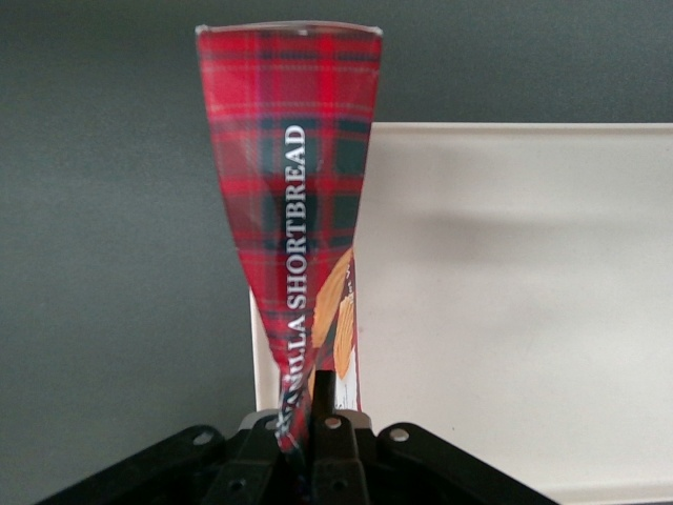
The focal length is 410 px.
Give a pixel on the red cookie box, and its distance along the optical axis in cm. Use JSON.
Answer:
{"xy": [300, 199], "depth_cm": 8.6}

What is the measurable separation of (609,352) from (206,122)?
12.27 inches

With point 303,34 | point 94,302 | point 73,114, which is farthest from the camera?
point 94,302

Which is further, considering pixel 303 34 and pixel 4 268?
pixel 4 268

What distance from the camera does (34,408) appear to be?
26.6 cm

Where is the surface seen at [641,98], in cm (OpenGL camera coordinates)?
(19.2, 10.1, -25.8)

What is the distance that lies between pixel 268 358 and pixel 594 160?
9.79 inches

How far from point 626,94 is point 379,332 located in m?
0.219

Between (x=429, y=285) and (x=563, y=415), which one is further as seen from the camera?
(x=563, y=415)

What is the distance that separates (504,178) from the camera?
260mm

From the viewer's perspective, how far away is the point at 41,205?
24.3 cm

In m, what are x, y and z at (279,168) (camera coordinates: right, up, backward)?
(-0.013, 0.019, -0.085)

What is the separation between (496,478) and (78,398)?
27.5cm

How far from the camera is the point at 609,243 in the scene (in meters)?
0.274

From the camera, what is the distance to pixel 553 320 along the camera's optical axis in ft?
0.918

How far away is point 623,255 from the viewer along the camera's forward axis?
27.6cm

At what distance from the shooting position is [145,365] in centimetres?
26.6

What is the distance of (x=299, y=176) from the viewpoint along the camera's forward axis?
0.085m
